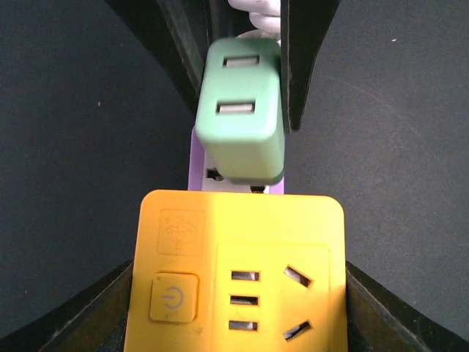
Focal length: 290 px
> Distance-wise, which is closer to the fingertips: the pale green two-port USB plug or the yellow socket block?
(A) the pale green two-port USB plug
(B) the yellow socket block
B
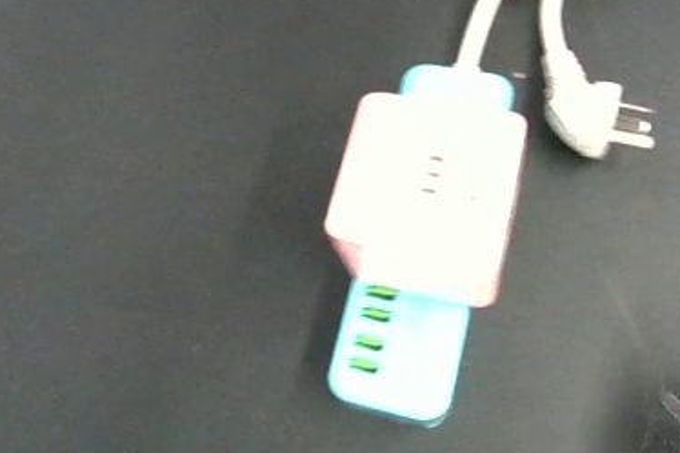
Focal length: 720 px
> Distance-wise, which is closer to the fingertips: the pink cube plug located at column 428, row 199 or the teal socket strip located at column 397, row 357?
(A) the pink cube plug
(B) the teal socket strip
A
